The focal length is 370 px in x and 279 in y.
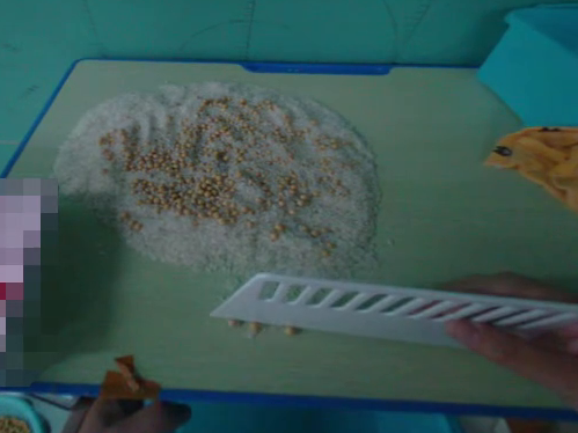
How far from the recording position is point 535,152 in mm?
401

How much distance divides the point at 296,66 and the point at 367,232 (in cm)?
29.9

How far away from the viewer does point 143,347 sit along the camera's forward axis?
253 millimetres

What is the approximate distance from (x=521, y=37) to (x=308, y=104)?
0.235 meters

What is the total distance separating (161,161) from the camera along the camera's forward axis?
315 mm

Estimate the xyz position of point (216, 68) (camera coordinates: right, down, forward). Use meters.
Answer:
(-0.089, -0.253, 0.424)

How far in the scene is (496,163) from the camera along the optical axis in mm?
389

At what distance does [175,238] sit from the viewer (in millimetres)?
284

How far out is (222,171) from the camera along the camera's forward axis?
1.047 feet

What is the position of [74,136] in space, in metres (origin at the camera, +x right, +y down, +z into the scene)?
(-0.213, -0.101, 0.318)

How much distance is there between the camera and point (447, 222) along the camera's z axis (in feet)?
1.124

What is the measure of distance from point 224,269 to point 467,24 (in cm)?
46.2

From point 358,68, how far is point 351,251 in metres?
0.325

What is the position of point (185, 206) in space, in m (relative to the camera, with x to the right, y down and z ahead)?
(-0.083, -0.009, 0.295)

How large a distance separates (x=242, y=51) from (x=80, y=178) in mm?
304

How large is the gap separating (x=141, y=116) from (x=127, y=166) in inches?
3.35

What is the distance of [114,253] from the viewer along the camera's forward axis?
277mm

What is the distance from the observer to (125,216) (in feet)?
0.932
